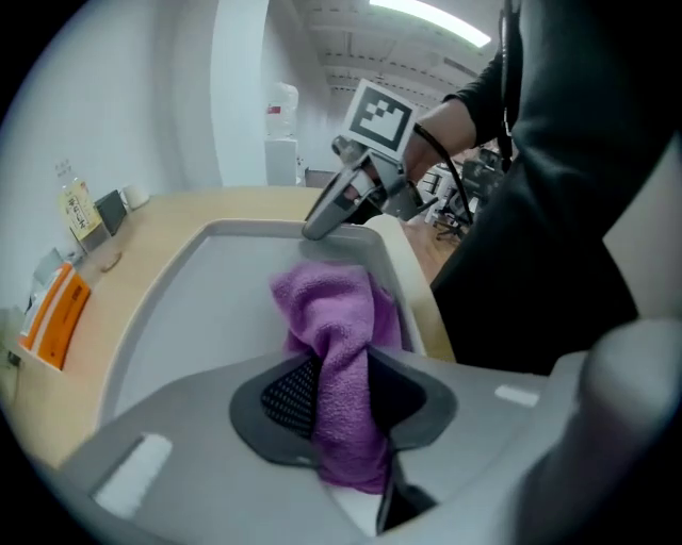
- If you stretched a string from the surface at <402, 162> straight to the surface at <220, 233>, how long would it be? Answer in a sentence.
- As the crow flies, the surface at <402, 162> to the surface at <220, 233> is 25.7 centimeters.
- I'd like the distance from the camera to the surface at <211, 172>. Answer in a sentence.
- From where the picture was taken, the surface at <211, 172> is about 59.6 centimeters away.
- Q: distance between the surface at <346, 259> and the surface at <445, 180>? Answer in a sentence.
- Between the surface at <346, 259> and the surface at <445, 180>, the distance is 256.9 centimeters.
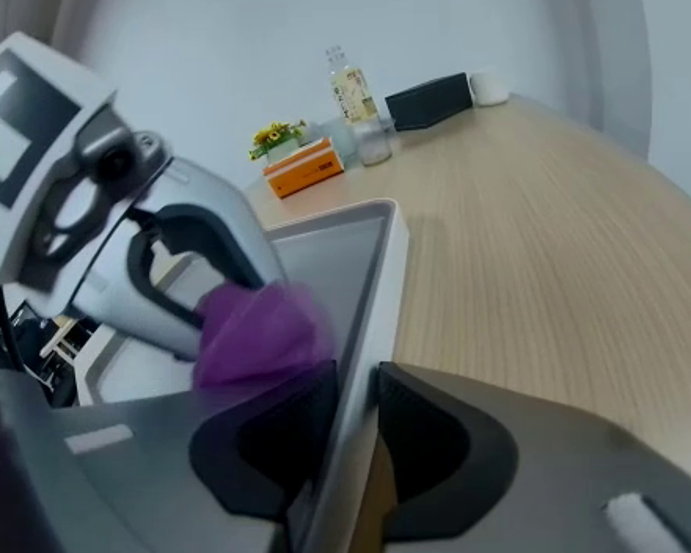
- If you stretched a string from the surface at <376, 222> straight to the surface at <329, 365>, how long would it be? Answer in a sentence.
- As the crow flies, the surface at <376, 222> to the surface at <329, 365> is 14.1 centimeters.
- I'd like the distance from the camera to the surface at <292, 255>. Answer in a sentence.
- From where the picture was taken, the surface at <292, 255> is about 23.2 centimeters away.
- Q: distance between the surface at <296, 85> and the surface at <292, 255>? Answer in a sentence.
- Between the surface at <296, 85> and the surface at <292, 255>, the distance is 78.2 centimeters.
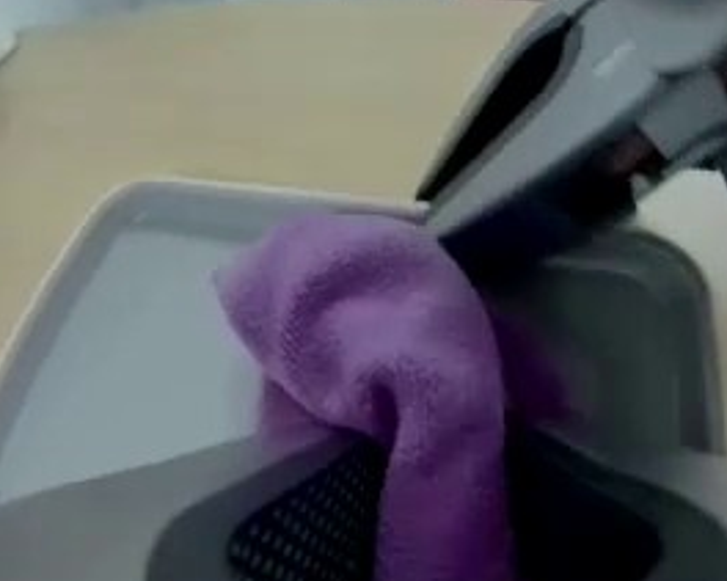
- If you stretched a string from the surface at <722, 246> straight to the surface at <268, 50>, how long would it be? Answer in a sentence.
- As the crow flies, the surface at <722, 246> to the surface at <268, 50> is 32.3 centimeters.
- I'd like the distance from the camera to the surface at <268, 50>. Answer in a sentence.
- From where the picture was taken, the surface at <268, 50> is about 28.4 centimeters away.
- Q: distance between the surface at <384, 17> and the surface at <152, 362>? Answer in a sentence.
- Between the surface at <384, 17> and the surface at <152, 362>, the distance is 28.2 centimeters.
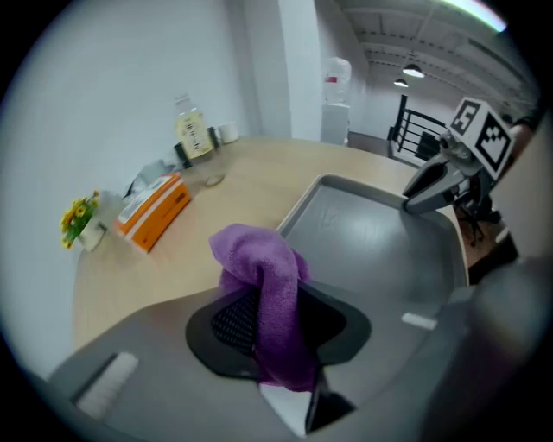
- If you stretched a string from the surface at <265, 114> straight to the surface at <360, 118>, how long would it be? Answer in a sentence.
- As the crow flies, the surface at <265, 114> to the surface at <360, 118> is 365.5 centimeters.
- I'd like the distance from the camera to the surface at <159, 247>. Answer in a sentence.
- From where the picture was taken, the surface at <159, 247> is about 19.1 centimeters away.
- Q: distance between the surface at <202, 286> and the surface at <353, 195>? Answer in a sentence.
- Between the surface at <202, 286> and the surface at <353, 195>, the distance is 26.3 centimeters.
